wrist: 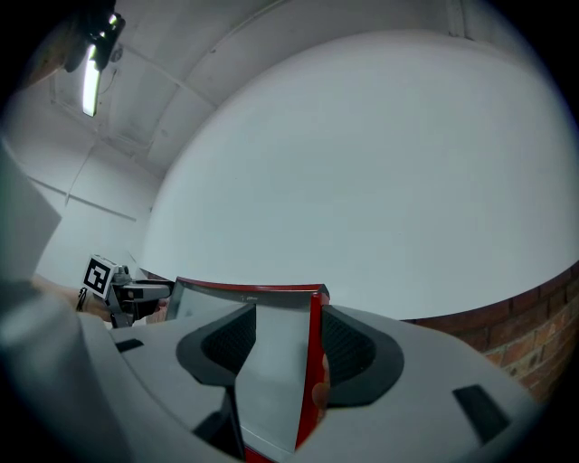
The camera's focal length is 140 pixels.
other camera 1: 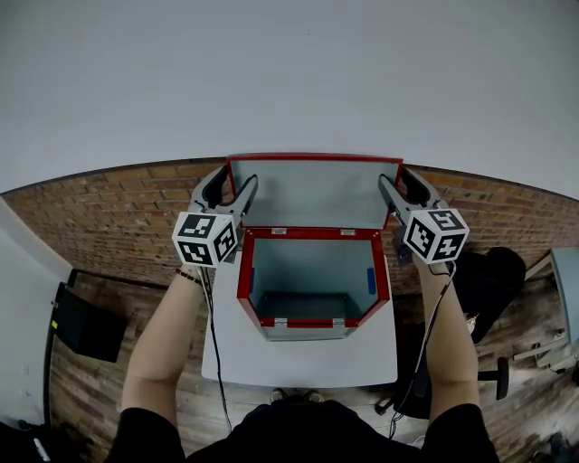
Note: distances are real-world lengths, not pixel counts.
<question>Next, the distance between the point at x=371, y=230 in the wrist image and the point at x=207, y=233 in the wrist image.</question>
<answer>14.0 inches</answer>
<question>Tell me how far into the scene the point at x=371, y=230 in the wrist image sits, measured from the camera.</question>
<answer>5.7 inches</answer>
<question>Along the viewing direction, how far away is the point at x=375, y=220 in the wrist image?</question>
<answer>5.7 inches</answer>
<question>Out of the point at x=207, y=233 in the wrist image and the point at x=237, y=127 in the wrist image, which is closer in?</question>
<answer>the point at x=207, y=233 in the wrist image</answer>
